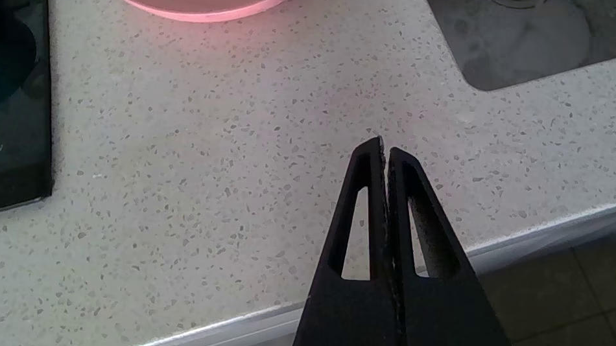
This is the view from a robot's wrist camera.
Operator: Point (321, 213) nearer to the lens than point (355, 52)? (Y/N)
Robot: Y
Operator: Depth of point (532, 210) from the viewer in centimetres? Number only.
Robot: 25.5
Operator: what is distance of point (192, 339) to the camera
I need it in centimetres. Number only.
Robot: 25.3
Operator: Roughly how much farther back than point (229, 315) is point (65, 177) in centimetres? Number only.
Robot: 4.0
Operator: Depth estimate for point (603, 153), please. I need it in centimetres. Number only.
Robot: 26.4
